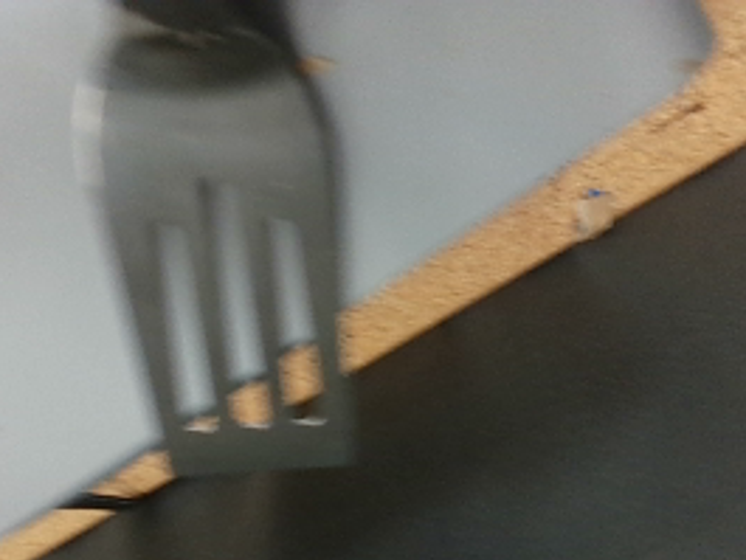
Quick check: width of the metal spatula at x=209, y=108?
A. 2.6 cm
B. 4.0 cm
B. 4.0 cm
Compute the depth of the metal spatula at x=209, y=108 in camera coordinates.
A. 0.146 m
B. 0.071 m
A. 0.146 m
